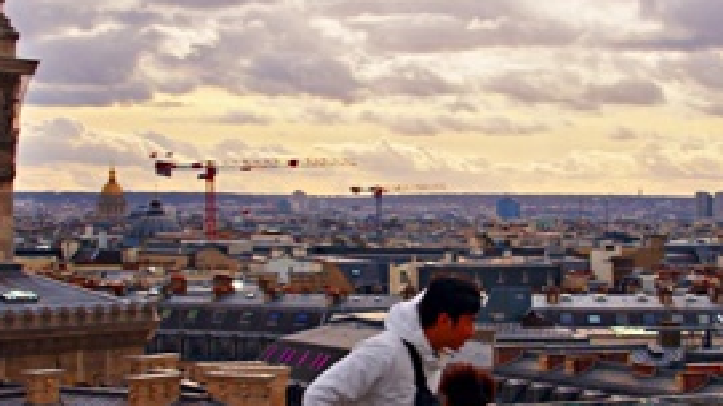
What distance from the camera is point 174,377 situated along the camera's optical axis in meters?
28.9

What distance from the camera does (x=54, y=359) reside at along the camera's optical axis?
3985 cm

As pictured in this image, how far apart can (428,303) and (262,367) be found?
2037cm

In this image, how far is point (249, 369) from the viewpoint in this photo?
3131 centimetres

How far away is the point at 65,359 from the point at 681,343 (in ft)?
105

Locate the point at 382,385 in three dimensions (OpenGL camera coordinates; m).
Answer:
(0.12, -1.05, -11.76)

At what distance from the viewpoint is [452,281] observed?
11.7 meters

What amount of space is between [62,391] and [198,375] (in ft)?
7.14

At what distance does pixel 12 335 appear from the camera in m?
39.1

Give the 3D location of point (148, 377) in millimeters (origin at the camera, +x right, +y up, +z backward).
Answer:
(-2939, -2409, -28395)

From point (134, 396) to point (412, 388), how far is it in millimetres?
16662

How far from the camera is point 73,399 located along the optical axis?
30.0 m

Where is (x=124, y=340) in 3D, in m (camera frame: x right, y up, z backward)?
(-4.81, -2.79, -41.82)

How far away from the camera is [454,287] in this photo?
11754mm

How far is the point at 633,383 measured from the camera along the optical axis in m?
45.5

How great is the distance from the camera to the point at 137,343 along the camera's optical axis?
42093mm
